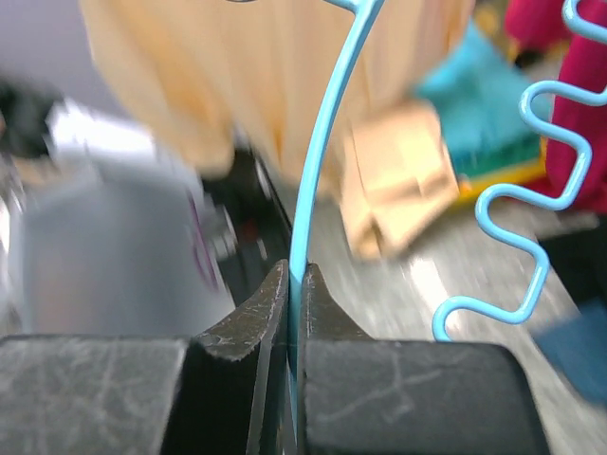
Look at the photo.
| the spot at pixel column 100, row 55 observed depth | 35.3 cm |
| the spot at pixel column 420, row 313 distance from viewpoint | 49.9 cm |
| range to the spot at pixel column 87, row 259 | 68.0 cm |
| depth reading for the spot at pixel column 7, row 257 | 73.3 cm |
